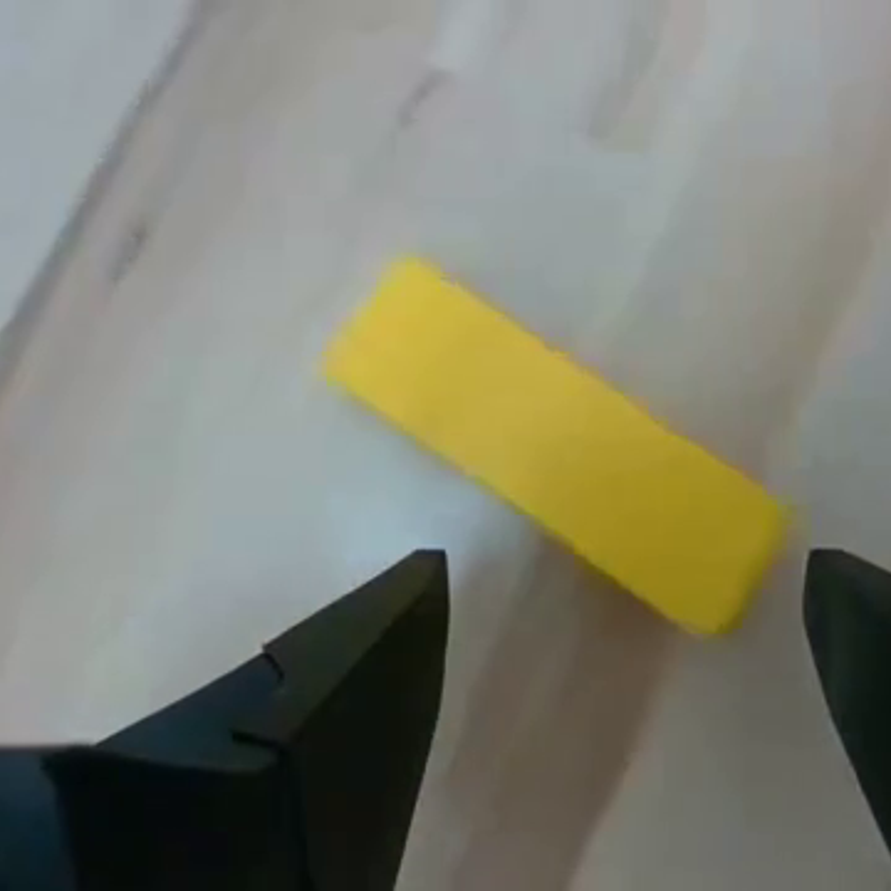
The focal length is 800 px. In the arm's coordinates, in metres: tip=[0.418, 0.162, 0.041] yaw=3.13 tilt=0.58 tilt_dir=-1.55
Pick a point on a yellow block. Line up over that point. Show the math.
Yellow block: pixel (558, 476)
Spot straight below the gripper: (621, 598)
Gap right in the picture ≈ -0.009 m
Gap up in the picture ≈ 0.019 m
Picture right, in the arm's axes = (cos(yaw), sin(yaw)) = (cos(3.13), sin(3.13)) = (-1.000, 0.012)
Picture up, in the arm's axes = (-sin(yaw), cos(yaw)) = (-0.012, -1.000)
Move = gap right · picture right + gap up · picture up = -0.009 · (-1.000, 0.012) + 0.019 · (-0.012, -1.000) = (0.009, -0.019) m
New position = tip + move = (0.418, 0.162) + (0.009, -0.019) = (0.427, 0.143) m
Distance to move = √(0.009² + (-0.019)²) = 0.021 m
Lined up already (within 0.02 m)? 0.021 ≥ 0.02, so no
